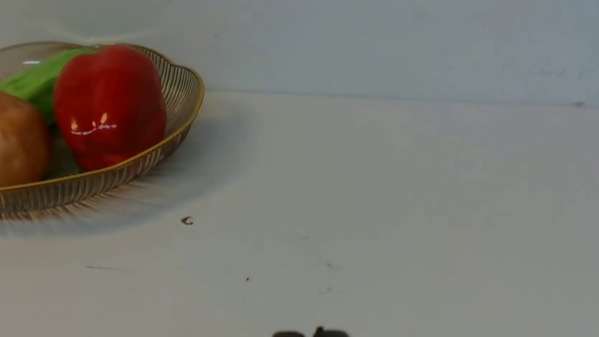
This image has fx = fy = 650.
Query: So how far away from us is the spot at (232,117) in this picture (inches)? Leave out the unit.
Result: 21.3
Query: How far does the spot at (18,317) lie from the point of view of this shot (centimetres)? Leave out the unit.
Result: 32.9
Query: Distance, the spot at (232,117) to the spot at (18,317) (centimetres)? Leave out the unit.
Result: 25.8
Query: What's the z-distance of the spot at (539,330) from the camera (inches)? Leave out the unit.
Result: 12.7
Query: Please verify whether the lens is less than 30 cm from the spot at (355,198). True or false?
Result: false
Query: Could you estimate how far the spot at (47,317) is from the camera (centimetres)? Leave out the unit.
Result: 32.9
